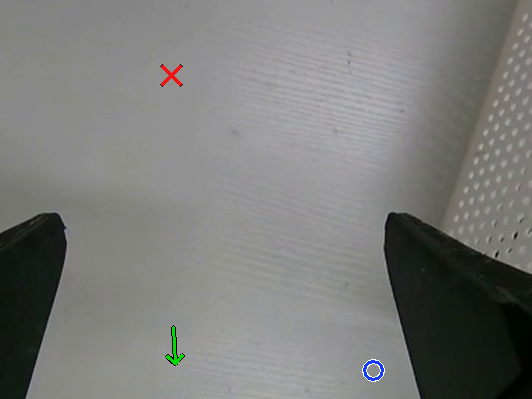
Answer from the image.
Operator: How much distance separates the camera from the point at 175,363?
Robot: Its depth is about 323 millimeters.
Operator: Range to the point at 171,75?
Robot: 303 millimeters or so.
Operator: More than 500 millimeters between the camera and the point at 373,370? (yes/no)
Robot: no
